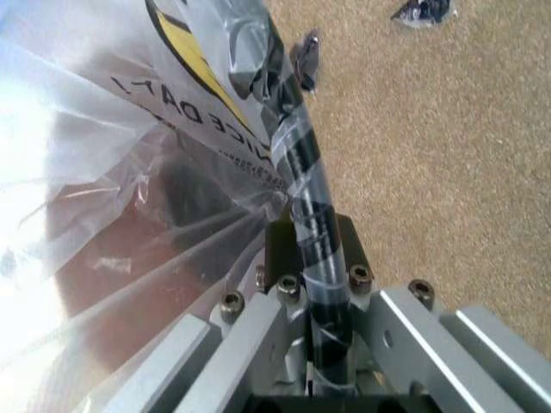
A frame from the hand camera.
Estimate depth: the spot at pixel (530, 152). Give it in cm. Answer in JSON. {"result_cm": 27.4}
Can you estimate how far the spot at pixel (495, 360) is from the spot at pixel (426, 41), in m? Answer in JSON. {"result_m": 0.335}
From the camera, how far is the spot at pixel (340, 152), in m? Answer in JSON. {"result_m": 0.379}
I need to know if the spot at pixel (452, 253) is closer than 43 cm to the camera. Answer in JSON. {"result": true}
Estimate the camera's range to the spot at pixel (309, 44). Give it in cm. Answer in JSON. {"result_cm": 39.5}
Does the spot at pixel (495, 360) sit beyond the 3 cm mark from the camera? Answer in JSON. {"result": true}
